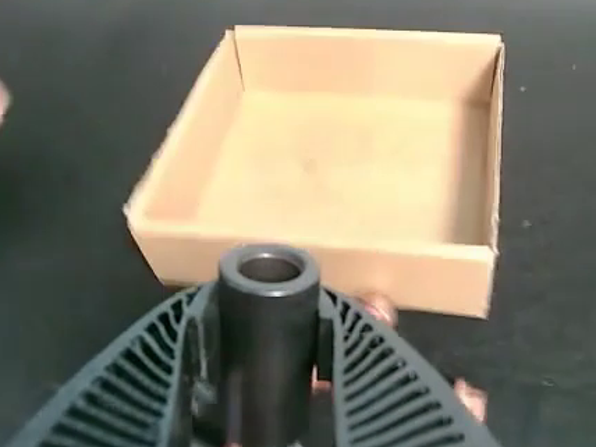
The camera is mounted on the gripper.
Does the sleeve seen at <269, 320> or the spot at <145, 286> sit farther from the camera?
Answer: spot at <145, 286>
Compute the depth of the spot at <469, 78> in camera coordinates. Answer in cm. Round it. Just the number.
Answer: 36
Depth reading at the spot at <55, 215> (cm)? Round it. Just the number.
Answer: 36
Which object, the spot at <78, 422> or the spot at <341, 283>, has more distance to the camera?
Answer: spot at <341, 283>
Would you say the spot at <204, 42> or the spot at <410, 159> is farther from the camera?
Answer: spot at <204, 42>
